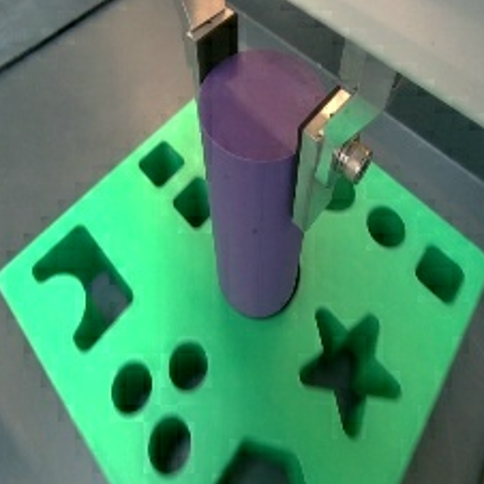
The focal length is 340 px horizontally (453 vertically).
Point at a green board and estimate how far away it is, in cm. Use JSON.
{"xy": [170, 390], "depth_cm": 18.2}
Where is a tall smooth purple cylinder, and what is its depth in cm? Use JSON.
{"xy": [253, 106], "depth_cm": 12.3}
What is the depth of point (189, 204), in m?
0.252
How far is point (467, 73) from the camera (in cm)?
6.5
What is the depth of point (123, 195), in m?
0.236
